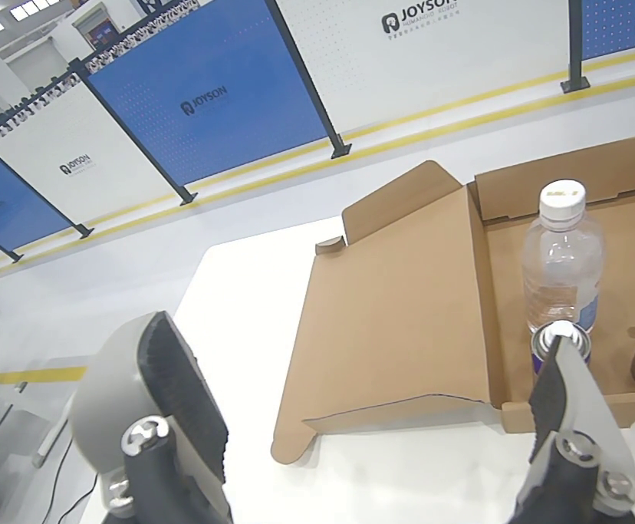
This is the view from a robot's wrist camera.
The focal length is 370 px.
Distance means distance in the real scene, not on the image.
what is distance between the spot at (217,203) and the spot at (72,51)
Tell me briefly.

roughly 1.98 metres

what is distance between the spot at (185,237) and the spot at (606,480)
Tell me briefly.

roughly 3.05 metres

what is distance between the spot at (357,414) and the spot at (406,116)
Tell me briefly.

roughly 2.50 metres

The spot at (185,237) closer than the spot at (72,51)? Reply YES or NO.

YES

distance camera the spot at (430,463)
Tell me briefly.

Looks like 0.33 metres.

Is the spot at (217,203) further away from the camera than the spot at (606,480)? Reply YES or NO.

YES

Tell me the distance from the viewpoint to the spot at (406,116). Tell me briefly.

2.51 metres.

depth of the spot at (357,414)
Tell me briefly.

Close to 0.33 metres.

